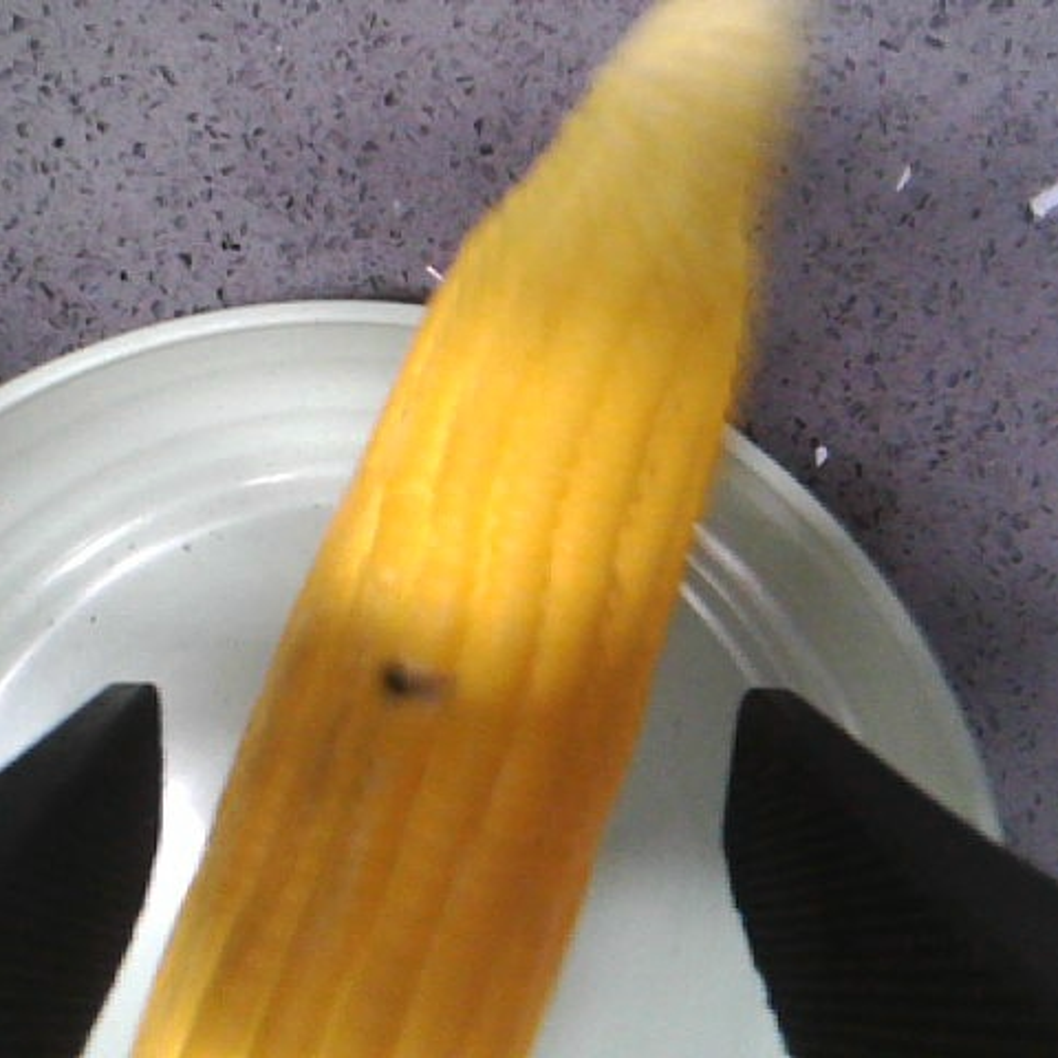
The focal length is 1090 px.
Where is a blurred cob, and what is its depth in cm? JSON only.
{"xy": [523, 618], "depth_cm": 13.8}
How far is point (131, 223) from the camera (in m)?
0.189
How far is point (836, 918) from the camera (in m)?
0.094
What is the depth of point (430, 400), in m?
0.148
